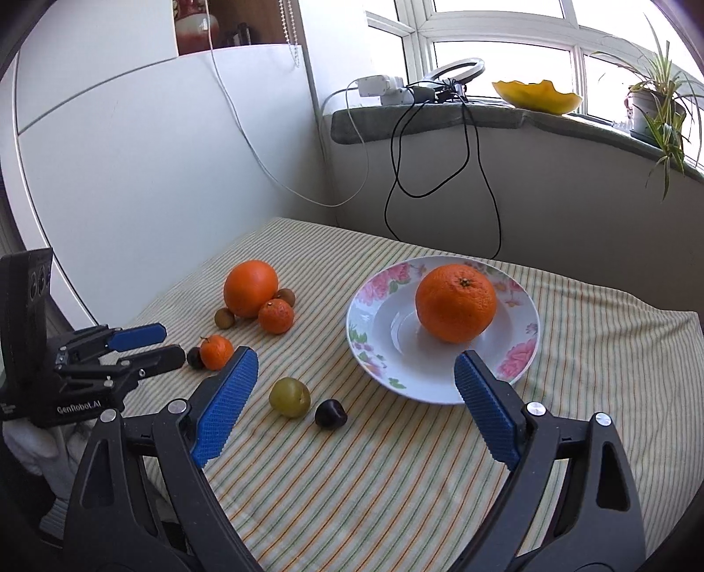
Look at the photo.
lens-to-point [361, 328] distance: 9 inches
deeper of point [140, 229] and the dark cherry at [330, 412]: Point [140, 229]
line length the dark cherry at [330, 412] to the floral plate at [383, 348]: 3 inches
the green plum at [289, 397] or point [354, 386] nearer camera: The green plum at [289, 397]
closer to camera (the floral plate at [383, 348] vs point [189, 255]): The floral plate at [383, 348]
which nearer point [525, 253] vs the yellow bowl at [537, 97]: The yellow bowl at [537, 97]
